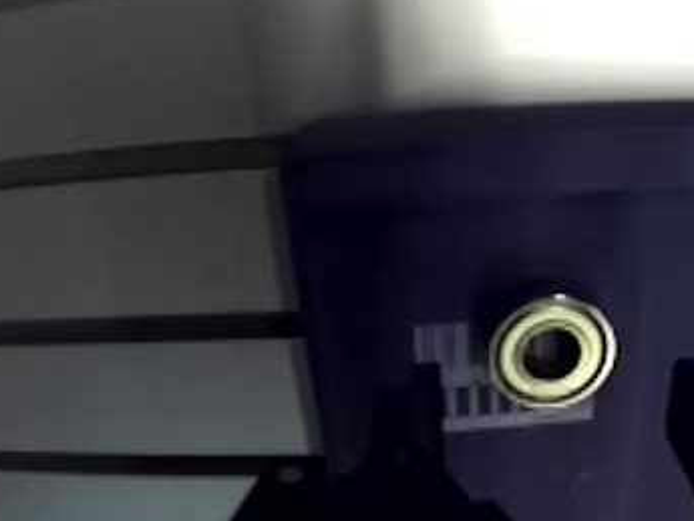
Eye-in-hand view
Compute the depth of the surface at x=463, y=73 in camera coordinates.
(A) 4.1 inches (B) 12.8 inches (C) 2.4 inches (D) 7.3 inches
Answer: D
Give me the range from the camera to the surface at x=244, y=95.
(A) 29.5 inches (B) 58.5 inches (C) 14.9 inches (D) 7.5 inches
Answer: D
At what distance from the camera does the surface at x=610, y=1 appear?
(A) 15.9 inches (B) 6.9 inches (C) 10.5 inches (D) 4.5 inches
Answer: B
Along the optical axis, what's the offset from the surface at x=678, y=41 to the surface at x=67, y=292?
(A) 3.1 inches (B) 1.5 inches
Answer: B
